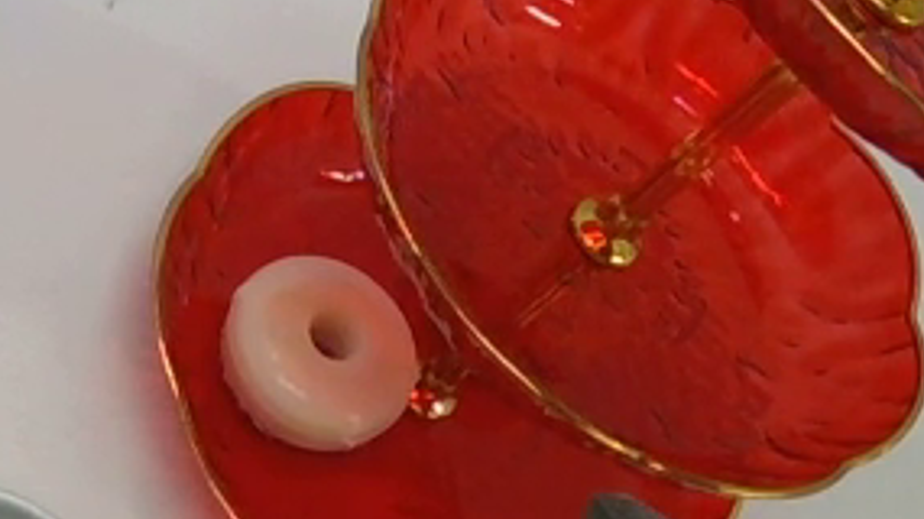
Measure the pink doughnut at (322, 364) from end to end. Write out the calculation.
True size ≈ 6.7 cm
Opposite edges: (273, 263), (361, 440)
Size in the image = √((361 − 273)² + (440 − 263)²) = 198 px
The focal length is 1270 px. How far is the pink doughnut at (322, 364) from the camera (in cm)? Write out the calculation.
Distance = focal length × true size ÷ size in the image = 1270 × 6.7 ÷ 198 = 43.0 cm
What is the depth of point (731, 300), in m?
0.391
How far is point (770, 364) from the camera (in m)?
0.377
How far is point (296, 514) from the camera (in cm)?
41.5
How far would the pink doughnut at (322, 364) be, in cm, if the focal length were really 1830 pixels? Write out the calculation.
Distance = focal length × true size ÷ size in the image = 1830 × 6.7 ÷ 198 = 61.9 cm
